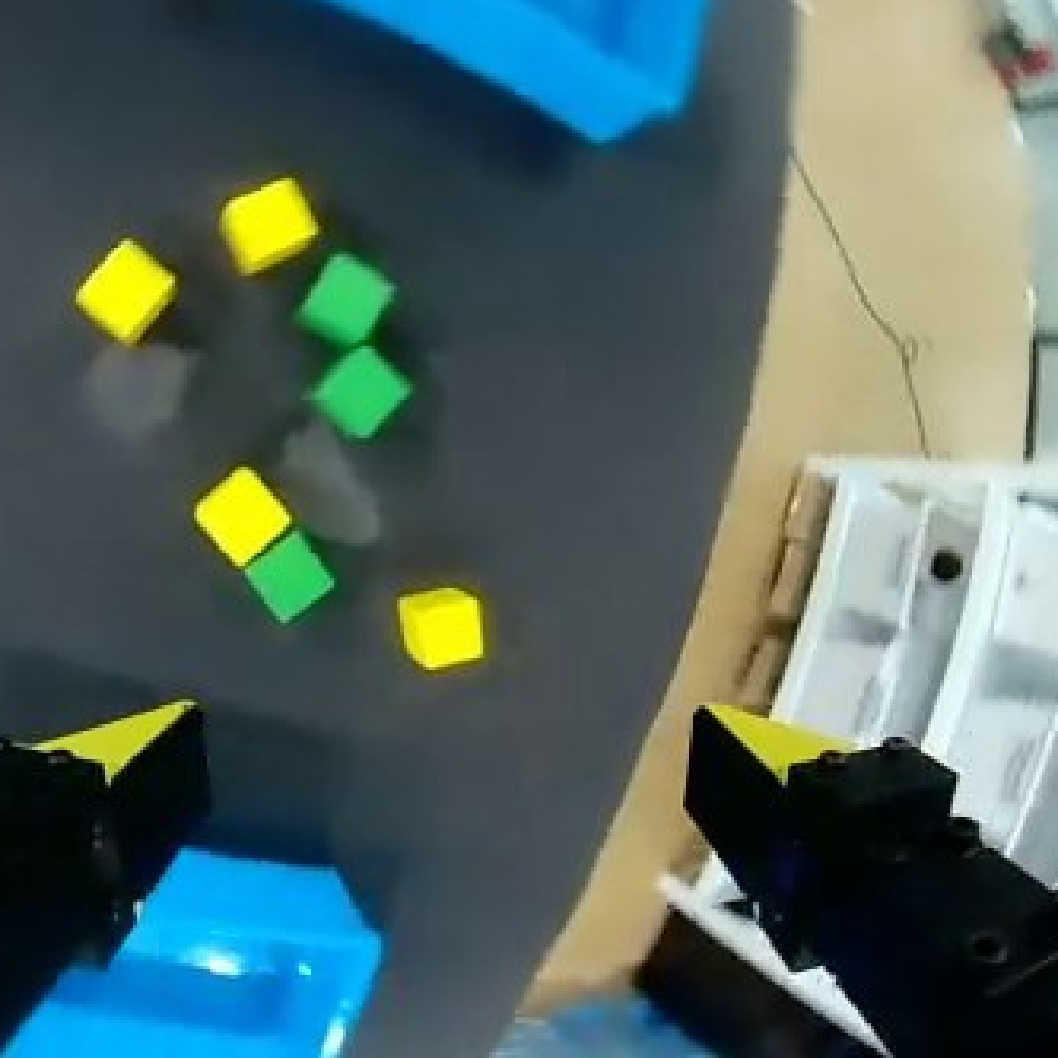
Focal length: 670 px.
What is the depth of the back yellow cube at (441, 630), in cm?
32.7
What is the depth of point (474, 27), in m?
0.29
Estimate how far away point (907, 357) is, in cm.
167.5
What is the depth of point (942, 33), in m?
1.91
